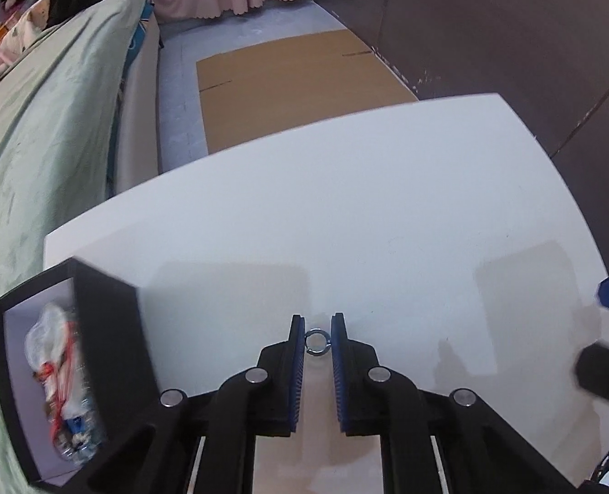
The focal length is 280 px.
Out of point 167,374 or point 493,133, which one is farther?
point 493,133

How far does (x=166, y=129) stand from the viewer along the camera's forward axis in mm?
791

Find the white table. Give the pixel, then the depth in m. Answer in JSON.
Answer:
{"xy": [364, 211], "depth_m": 0.164}

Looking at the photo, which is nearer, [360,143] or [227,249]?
[227,249]

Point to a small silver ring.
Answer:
(317, 343)

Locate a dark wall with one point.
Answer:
(523,29)

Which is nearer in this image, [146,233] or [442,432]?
[442,432]

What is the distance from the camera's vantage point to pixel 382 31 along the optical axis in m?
0.780

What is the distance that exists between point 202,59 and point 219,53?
0.077m

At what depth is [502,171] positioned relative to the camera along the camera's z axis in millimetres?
172

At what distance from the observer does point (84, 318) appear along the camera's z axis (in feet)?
0.296

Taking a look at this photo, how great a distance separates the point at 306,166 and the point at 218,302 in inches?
3.92

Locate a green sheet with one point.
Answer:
(36, 143)

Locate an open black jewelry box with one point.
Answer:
(68, 370)

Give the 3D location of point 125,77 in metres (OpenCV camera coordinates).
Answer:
(-0.464, -0.433, 0.511)

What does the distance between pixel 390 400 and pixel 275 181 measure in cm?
14.3

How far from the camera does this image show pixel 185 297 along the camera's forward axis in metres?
0.150

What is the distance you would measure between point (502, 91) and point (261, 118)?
0.677m

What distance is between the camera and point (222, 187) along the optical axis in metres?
0.173

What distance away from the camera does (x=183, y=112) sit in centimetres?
81.5

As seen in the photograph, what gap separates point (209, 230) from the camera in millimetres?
163

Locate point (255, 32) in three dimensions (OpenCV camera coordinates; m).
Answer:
(-0.239, -0.985, 0.996)
